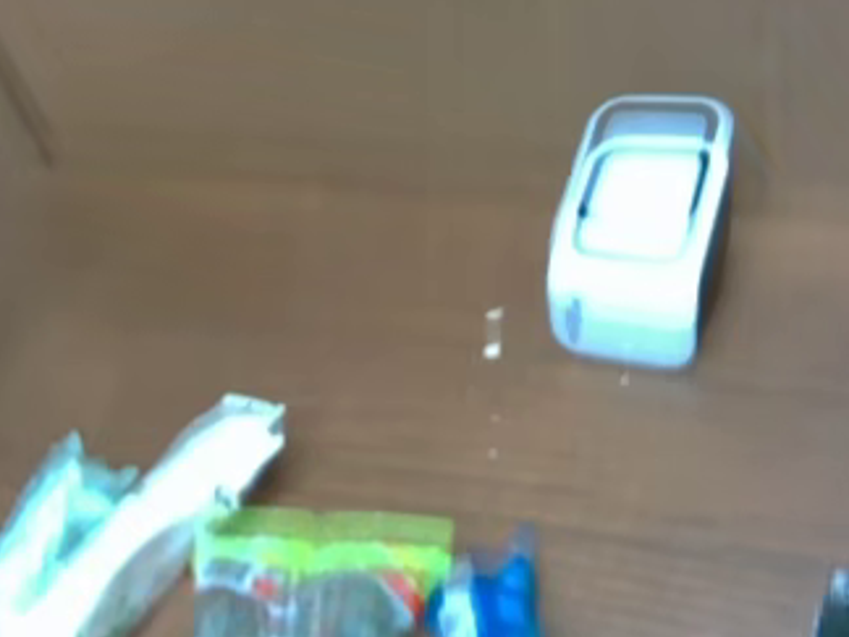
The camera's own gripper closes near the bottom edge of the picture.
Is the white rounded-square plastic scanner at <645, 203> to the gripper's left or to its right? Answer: Right.
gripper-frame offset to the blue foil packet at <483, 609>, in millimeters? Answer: Right by 37 millimeters, down by 207 millimeters, forward by 216 millimeters.
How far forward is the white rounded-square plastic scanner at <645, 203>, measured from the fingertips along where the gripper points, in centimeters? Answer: 41.7 centimeters.
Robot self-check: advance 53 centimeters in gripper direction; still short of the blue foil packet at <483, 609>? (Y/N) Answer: N.
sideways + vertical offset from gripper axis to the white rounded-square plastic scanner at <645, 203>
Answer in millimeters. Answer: Right by 146 millimeters, down by 82 millimeters.
